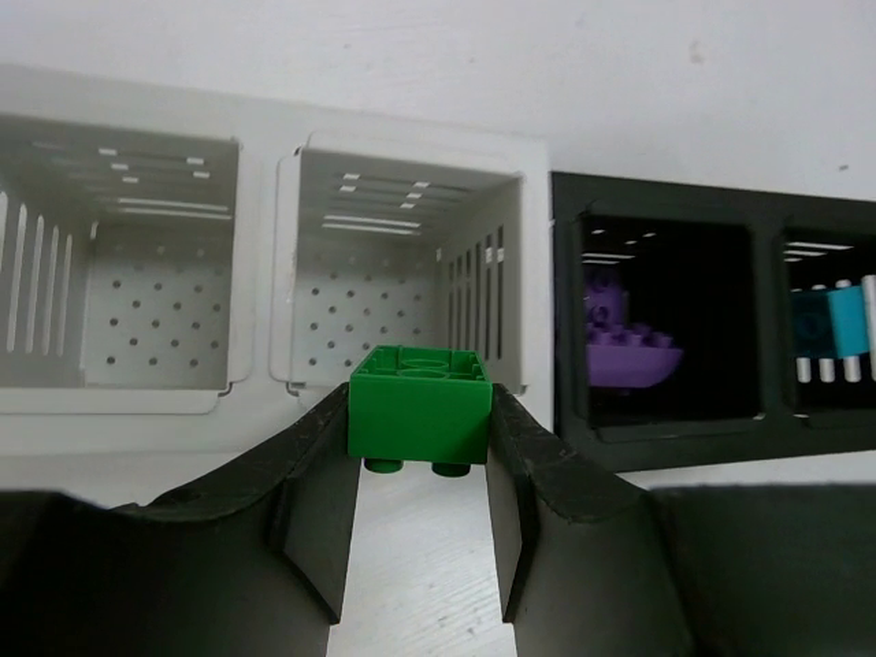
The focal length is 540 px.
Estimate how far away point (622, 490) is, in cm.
7.4
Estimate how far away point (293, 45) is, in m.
0.299
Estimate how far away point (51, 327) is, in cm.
20.7
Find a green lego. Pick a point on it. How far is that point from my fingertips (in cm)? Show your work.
Where the fingertips would meet: at (420, 394), depth ≈ 14.9 cm
Green lego: at (420, 403), depth ≈ 11.9 cm
Forward = object depth - fingertip depth = 11.9 - 14.9 = -3.0 cm
Right of the fingertips ≈ 0.1 cm
Down from the fingertips ≈ -0.1 cm
Total distance = √(forward² + right² + down²) = √((-3.0)² + 0.1² + (-0.1)²) = 3.0 cm
